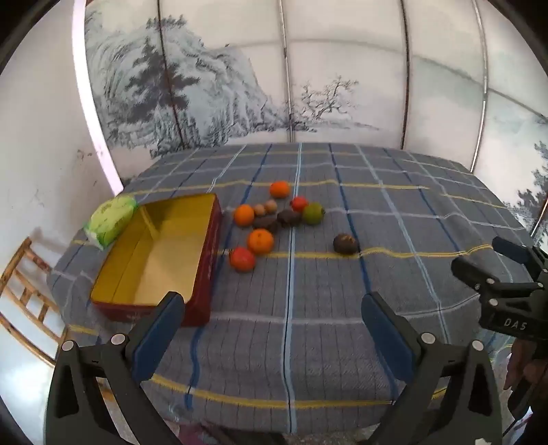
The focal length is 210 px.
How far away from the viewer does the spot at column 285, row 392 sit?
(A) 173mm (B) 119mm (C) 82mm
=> (A) 173mm
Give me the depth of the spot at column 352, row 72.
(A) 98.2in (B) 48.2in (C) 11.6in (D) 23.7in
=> (D) 23.7in
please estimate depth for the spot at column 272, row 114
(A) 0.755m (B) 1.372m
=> (A) 0.755m
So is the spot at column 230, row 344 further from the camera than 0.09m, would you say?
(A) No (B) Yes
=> (B) Yes
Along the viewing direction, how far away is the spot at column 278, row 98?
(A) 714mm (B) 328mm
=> (A) 714mm
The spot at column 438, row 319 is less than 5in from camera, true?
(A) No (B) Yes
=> (A) No
